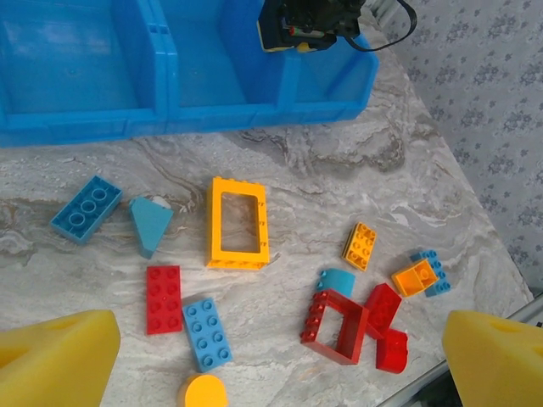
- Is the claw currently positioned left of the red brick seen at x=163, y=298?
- nope
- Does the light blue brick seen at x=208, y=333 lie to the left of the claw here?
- yep
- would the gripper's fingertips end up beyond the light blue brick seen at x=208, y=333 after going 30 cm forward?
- yep
